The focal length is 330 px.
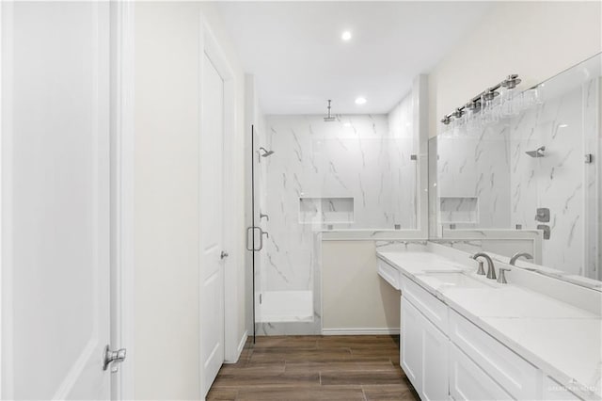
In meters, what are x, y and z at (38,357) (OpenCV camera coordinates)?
(-0.46, 0.27, 0.57)

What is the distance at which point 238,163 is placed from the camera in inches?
115

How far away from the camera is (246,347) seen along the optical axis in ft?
9.93

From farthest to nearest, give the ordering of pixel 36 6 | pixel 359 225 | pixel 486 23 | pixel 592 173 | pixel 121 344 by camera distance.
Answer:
pixel 359 225 → pixel 486 23 → pixel 592 173 → pixel 121 344 → pixel 36 6

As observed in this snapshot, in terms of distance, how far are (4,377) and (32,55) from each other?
1.71 ft

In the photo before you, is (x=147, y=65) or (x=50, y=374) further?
(x=147, y=65)

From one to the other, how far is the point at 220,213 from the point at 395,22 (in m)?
1.94

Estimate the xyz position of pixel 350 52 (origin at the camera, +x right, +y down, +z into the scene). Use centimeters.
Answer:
(43, -130, 289)

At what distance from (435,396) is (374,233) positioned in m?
1.69

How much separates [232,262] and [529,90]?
7.59ft

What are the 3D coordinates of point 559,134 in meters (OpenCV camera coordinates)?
(1.29, -0.33, 1.65)

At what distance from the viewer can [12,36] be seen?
1.71ft

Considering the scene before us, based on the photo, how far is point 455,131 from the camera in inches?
111

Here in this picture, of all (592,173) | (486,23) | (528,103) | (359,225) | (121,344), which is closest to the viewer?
(121,344)

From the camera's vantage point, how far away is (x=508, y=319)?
1.32 meters

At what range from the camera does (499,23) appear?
7.28ft

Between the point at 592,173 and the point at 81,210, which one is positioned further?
the point at 592,173

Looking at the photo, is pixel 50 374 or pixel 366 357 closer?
pixel 50 374

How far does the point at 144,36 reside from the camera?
1.18m

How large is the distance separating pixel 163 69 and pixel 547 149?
1.91 metres

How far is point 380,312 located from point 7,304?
3.26m

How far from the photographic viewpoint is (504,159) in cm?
212

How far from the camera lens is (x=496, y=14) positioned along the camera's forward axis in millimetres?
2240
